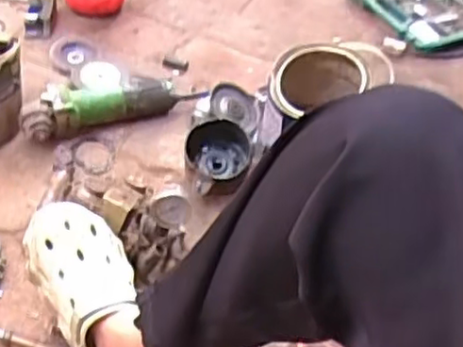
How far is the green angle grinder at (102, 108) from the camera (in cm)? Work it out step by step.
Edge pixels: (22, 128), (208, 91)
Physical size ≈ 30.1 cm
Size in pixels = √((208 - 22)² + (128 - 91)²) = 190 px
Focal length ≈ 670 px
Depth = focal length · physical size / size in pixels = 670 · 30.1 / 190 = 106.1 cm
